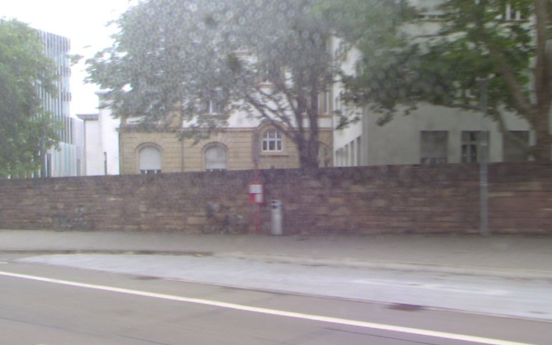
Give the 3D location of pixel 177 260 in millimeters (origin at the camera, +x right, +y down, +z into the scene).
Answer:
(-2571, 2221, 14531)

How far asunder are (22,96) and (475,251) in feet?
89.3

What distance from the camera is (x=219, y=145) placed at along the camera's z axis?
4047 centimetres

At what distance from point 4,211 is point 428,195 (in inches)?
771

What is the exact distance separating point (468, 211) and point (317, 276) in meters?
7.56

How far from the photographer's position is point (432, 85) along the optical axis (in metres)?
18.2

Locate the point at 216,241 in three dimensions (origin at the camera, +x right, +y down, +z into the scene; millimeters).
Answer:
(-1871, 2105, 17621)

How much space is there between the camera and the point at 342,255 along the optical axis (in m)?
13.3

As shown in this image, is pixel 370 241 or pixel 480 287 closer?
pixel 480 287

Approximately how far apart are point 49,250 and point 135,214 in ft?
19.2

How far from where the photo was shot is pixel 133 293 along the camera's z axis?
985 cm

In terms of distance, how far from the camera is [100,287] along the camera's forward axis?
1038cm

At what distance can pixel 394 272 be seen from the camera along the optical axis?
1164cm

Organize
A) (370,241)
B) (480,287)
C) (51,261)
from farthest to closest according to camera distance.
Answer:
(370,241), (51,261), (480,287)

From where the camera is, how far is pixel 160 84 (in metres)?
20.1

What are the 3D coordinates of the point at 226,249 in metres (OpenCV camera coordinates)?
(-1.37, 2.07, 15.43)

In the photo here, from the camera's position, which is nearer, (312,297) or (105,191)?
(312,297)

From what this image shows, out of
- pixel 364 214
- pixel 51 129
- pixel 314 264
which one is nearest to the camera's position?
pixel 314 264

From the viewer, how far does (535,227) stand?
16.3 metres

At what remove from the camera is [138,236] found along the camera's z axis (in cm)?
2000

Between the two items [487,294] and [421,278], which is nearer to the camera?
[487,294]

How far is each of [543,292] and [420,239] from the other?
692cm

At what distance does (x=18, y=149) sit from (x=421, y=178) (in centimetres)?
2974
